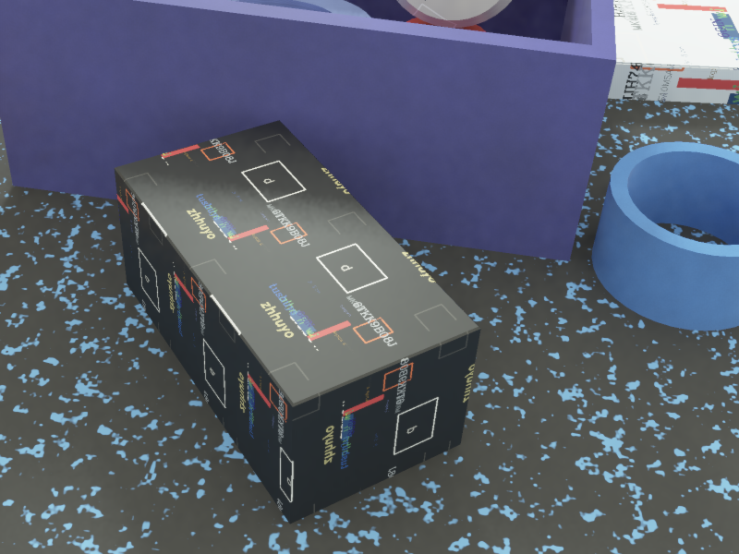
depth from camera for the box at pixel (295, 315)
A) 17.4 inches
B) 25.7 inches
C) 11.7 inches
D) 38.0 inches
A) 17.4 inches
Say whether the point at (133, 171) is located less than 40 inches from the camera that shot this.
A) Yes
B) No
A) Yes
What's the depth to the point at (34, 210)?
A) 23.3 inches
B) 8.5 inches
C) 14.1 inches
A) 23.3 inches
